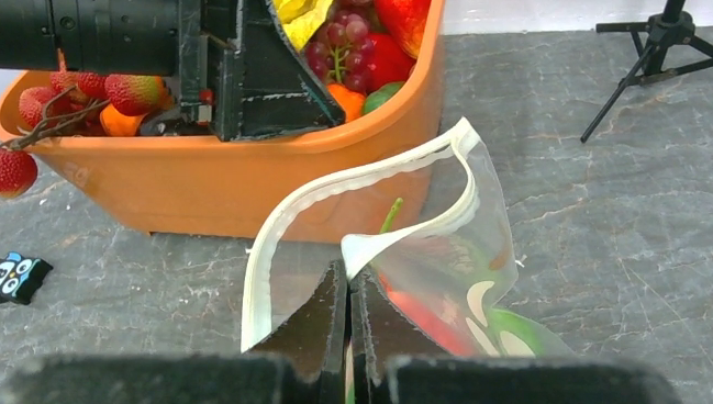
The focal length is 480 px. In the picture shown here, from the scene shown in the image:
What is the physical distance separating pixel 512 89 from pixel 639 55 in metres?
0.127

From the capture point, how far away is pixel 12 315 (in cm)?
48.1

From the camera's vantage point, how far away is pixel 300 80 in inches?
10.91

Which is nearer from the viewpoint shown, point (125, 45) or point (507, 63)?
point (125, 45)

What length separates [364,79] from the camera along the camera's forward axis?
1.319 feet

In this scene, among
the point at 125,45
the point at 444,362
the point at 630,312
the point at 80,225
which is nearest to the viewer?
the point at 444,362

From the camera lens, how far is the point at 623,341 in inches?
13.36

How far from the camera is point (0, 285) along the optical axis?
0.486m

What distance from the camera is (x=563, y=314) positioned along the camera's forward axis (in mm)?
361

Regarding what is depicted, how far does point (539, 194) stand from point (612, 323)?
131mm

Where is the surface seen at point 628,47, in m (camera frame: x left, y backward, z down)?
(-0.303, -0.529, -0.171)

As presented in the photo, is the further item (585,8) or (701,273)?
(585,8)

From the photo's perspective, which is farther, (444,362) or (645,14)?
(645,14)

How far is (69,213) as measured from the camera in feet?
1.846

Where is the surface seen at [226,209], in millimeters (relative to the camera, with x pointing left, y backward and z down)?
(109, -400, 6)

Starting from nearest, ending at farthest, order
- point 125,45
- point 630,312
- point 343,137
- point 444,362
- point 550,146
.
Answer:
point 444,362 → point 125,45 → point 343,137 → point 630,312 → point 550,146

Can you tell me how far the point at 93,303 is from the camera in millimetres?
468

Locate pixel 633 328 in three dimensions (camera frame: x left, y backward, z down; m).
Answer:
(-0.203, -0.343, 0.093)

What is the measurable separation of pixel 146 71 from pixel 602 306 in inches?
13.86

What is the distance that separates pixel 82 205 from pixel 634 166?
0.597 m

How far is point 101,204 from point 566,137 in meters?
0.444

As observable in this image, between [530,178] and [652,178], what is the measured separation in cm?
10.2

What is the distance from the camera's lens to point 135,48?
24.7cm
